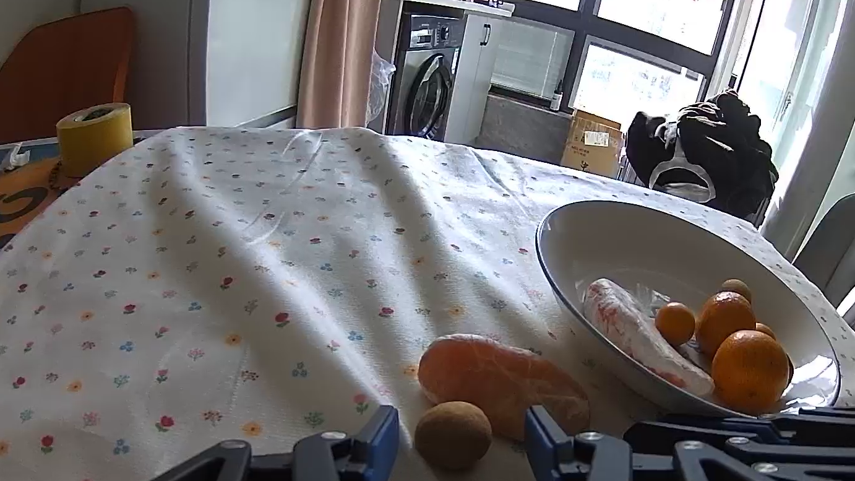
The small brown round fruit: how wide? 1.1 inches.
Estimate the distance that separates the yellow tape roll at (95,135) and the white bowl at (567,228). 15.8 inches.
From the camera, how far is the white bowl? 10.7 inches.
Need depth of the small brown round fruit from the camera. 6.2 inches.
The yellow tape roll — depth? 11.3 inches.
